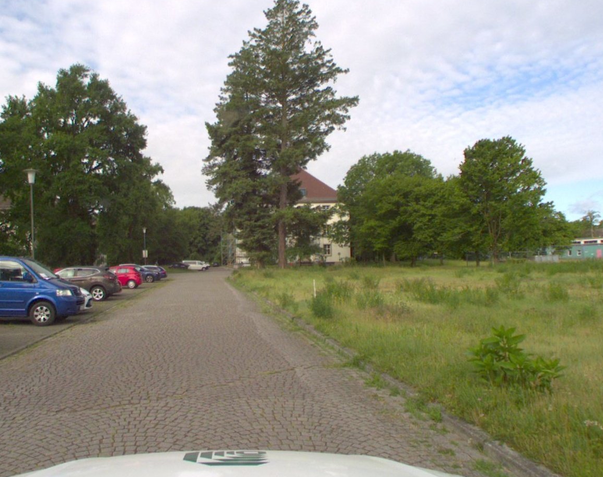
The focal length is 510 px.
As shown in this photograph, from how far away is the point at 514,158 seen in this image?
4580 centimetres

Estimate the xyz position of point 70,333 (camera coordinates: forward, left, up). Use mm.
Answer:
(11451, 5637, -2271)

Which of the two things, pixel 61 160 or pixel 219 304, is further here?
pixel 61 160

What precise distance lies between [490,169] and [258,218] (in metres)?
22.8

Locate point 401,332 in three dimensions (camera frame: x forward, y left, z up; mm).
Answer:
(9049, -1621, -1597)

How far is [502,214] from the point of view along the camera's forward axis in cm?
4764

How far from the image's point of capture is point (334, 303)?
45.5 feet

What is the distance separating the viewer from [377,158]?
272 ft

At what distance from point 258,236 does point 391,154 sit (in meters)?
34.2

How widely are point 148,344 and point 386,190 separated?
54.1 meters

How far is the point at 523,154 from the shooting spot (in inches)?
1796

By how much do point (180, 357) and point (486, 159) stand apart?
43056 millimetres

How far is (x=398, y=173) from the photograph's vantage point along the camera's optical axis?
76476 millimetres

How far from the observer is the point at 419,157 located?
80269mm

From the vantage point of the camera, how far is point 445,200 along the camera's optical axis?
5300 cm

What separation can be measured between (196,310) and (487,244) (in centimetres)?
3558

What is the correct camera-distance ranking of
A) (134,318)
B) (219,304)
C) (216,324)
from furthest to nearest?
(219,304)
(134,318)
(216,324)

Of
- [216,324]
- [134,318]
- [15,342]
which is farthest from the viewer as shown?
[134,318]

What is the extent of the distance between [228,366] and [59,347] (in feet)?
13.4

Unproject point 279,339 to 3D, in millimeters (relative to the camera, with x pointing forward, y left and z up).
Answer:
(10193, 521, -2010)

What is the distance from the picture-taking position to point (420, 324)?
10855 mm

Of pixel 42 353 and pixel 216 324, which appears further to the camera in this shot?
pixel 216 324

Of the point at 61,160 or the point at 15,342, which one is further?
the point at 61,160
